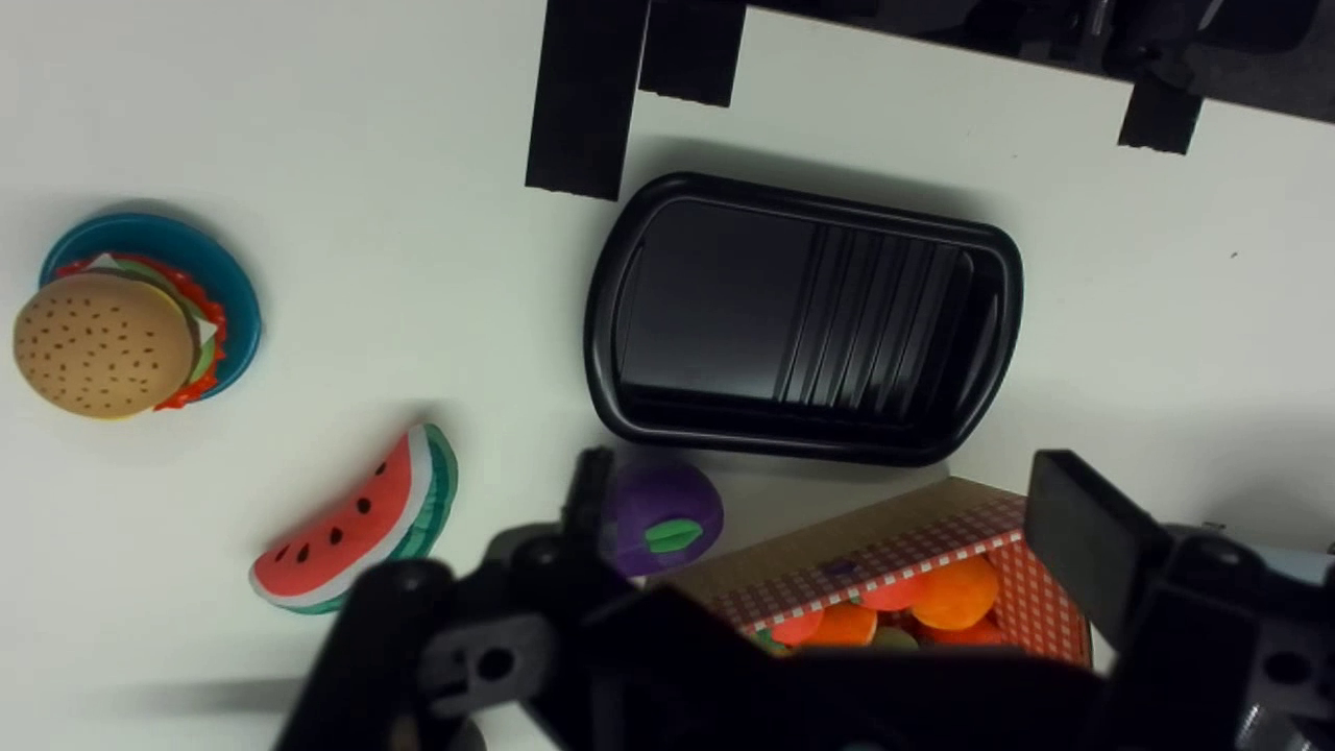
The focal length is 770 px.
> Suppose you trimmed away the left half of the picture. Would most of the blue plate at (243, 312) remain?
no
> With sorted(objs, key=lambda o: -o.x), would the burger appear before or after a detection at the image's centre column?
after
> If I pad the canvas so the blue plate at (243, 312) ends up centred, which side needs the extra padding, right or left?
left
